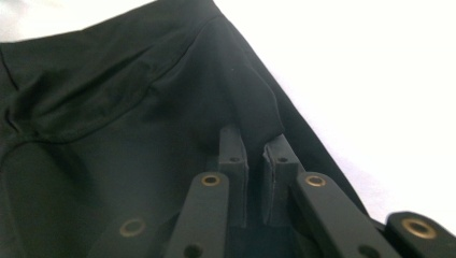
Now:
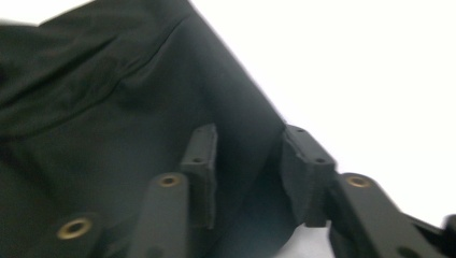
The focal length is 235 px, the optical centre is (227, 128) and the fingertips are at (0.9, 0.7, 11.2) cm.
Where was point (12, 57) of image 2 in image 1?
[57, 66]
